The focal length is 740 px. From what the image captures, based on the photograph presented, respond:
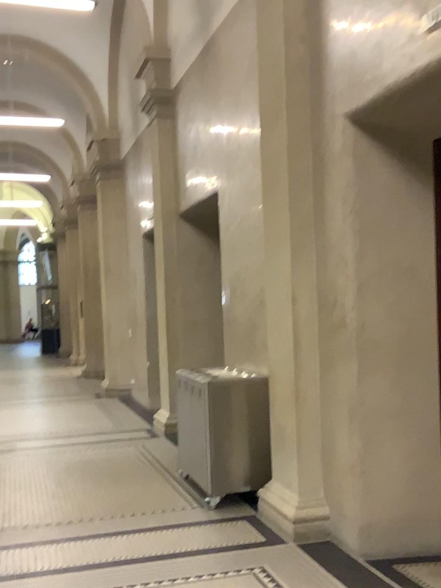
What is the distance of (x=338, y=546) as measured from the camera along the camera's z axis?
4.62 metres

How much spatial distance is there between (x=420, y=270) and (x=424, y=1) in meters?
1.62

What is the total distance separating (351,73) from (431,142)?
0.67m

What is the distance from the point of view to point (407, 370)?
4559 mm

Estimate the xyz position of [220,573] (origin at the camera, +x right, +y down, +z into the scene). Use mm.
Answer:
(0, 1652, 4284)

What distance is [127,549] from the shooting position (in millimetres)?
4683

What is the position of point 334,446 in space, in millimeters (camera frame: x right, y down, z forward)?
(718, 960, 4592)

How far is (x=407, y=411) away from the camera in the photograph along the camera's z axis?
4.56 m

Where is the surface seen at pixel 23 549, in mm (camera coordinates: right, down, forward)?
(-1251, 1627, 4648)

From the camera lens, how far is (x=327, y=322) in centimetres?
465

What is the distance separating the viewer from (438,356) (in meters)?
4.39

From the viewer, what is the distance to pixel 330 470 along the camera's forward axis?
464 centimetres

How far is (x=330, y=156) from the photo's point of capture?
4621 mm

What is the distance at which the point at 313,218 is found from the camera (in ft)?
16.1
